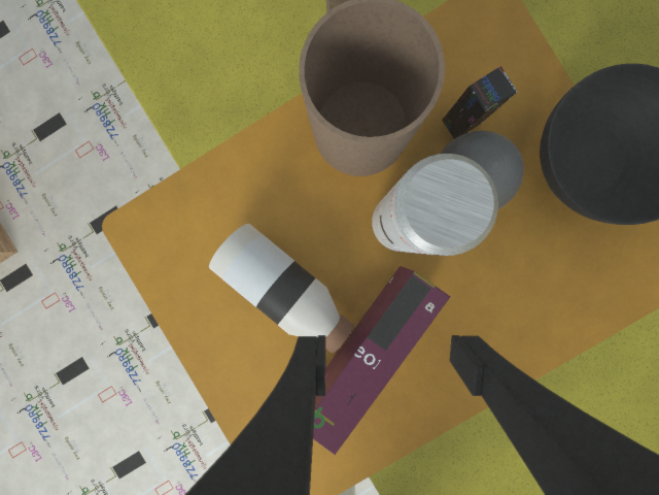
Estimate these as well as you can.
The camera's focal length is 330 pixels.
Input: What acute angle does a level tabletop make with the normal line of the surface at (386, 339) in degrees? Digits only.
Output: 90
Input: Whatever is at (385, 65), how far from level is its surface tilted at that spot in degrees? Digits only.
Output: 89
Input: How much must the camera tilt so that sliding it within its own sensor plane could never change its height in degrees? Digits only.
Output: 2
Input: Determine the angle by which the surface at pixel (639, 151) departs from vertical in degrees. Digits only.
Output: 53
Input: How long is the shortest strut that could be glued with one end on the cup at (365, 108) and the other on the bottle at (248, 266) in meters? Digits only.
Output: 0.086
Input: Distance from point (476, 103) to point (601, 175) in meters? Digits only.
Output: 0.149
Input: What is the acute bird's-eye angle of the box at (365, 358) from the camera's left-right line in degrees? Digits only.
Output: 54
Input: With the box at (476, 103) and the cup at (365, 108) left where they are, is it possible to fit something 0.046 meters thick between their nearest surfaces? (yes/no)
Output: No
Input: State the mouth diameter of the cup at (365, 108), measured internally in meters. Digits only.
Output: 0.082
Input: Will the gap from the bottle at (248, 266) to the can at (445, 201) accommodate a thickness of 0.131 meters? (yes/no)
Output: No
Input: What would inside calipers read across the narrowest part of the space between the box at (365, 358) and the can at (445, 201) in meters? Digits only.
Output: 0.013
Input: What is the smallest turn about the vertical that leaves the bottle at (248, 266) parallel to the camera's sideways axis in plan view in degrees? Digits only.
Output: 39
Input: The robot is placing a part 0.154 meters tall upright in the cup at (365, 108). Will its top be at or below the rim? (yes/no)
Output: No
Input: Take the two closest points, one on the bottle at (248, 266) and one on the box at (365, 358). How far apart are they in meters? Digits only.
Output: 0.007
